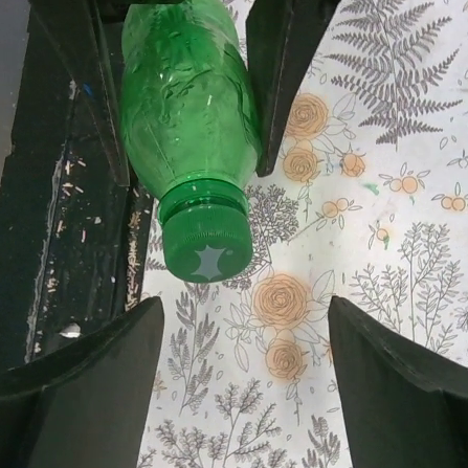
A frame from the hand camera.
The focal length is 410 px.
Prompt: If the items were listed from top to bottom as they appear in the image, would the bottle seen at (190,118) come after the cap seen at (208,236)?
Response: No.

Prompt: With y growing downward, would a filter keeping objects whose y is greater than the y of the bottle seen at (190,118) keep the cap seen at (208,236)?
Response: Yes.

